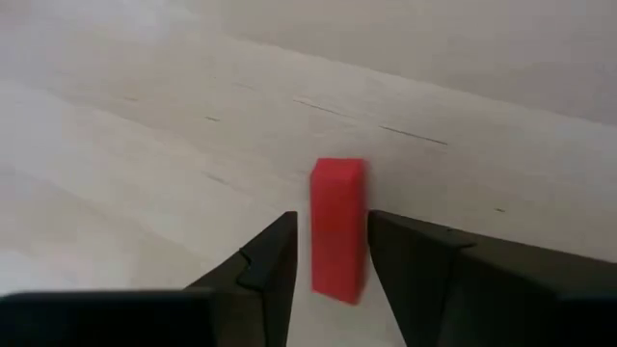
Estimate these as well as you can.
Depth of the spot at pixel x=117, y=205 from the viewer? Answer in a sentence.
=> Looking through the camera, the spot at pixel x=117, y=205 is about 6in away.
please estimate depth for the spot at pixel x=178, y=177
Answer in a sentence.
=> From the lens, the spot at pixel x=178, y=177 is about 5in away.
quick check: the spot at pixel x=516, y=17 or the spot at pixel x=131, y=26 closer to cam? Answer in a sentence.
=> Of the two, the spot at pixel x=516, y=17 and the spot at pixel x=131, y=26, the one nearest the camera is the spot at pixel x=516, y=17.
